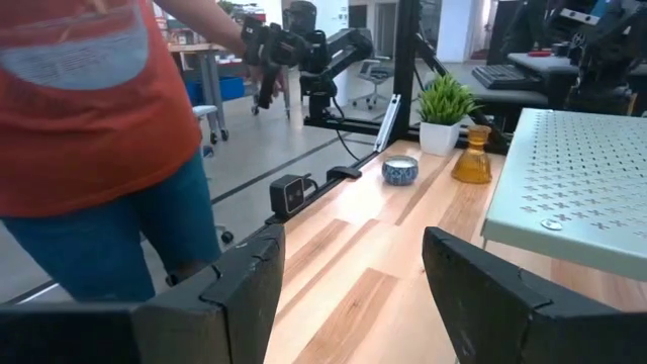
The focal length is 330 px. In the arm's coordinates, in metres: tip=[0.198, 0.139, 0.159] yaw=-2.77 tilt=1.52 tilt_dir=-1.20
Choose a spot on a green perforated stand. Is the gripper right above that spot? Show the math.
Green perforated stand: pixel (576, 182)
Spot straight below the gripper: below the picture
Error right in the picture ~ 0.155 m
Error up in the picture ~ 0.105 m
Picture right, in the arm's axes = (cos(yaw), sin(yaw)) = (cos(-2.77), sin(-2.77)) = (-0.932, -0.363)
Picture up, in the arm's axes = (-sin(yaw), cos(yaw)) = (0.363, -0.932)
Move = error right * picture right + error up * picture up = 0.155 * (-0.932, -0.363) + 0.105 * (0.363, -0.932) = (-0.106, -0.154) m
New position = tip + move = (0.198, 0.139) + (-0.106, -0.154) = (0.092, -0.015) m
Length of the move = sqrt((-0.106)**2 + (-0.154)**2) = 0.187 m
Lined up (within 0.02 m)? 0.187 >= 0.02, so no
